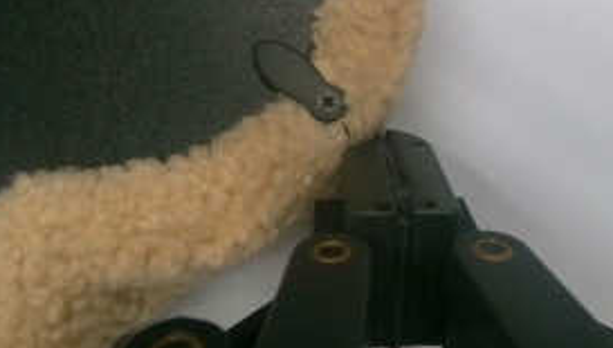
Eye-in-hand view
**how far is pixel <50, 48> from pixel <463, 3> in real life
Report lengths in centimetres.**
10.4 centimeters.

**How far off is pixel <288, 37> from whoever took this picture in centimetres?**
11.1 centimeters.

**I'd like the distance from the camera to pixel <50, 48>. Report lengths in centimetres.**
11.4 centimeters.

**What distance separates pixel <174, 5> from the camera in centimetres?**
11.3 centimeters.

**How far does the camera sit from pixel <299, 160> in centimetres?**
10.5 centimeters.

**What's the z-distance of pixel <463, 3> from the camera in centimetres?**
12.8 centimeters.

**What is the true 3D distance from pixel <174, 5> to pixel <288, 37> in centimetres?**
2.8 centimeters.

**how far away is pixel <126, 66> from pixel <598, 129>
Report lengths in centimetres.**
11.8 centimeters.

